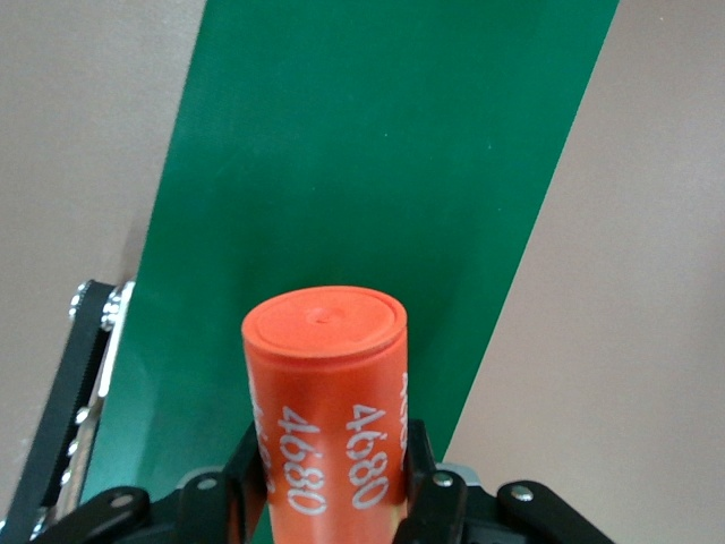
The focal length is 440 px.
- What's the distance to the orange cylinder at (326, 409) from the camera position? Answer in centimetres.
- Its depth is about 10.8 cm.
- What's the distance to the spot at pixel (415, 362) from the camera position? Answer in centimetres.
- Its depth is about 19.3 cm.
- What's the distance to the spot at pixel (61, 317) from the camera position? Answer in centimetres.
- Its depth is about 22.7 cm.
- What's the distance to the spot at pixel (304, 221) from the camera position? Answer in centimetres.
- Its depth is about 17.1 cm.
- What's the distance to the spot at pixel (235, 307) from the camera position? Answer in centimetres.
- Its depth is about 17.3 cm.
